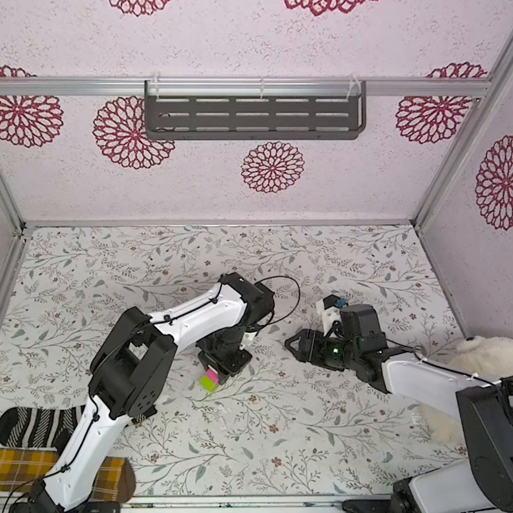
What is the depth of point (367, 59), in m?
0.922
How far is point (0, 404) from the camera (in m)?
0.902
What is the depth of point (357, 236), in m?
1.210
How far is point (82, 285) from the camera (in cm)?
110.6
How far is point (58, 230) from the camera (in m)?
1.230
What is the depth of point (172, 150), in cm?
110.3
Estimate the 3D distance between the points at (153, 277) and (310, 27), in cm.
67.7
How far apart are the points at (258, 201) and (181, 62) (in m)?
0.457
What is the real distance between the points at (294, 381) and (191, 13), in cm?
79.5
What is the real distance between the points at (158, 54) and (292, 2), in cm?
28.9
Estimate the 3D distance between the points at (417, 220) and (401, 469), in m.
0.732
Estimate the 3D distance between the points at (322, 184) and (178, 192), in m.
0.408
